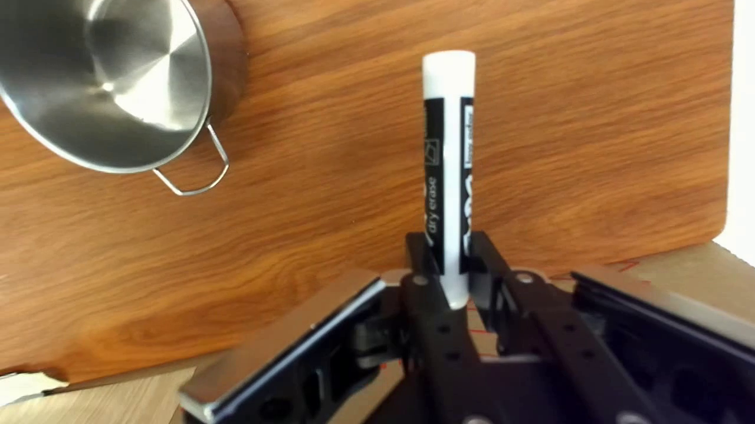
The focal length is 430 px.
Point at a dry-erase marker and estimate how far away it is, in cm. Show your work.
Pixel: (450, 173)
Opposite edges: (426, 180), (472, 180)
Apparent size = 472 - 426 = 46 px
Real size ~ 1.6 cm
Depth = focal length * real size / apparent size = 430 * 1.6 / 46 = 15.0 cm
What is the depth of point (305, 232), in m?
0.28
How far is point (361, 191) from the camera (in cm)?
27.0
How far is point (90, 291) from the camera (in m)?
0.30
